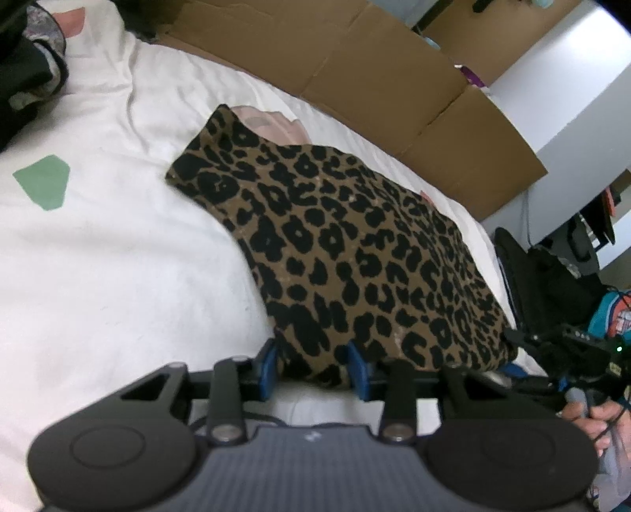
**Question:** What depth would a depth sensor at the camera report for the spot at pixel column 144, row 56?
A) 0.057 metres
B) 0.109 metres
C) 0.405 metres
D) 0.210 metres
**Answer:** D

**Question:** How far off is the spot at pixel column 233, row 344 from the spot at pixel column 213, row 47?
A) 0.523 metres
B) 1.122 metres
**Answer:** A

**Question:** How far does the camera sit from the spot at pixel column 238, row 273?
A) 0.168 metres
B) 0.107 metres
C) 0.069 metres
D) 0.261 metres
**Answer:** A

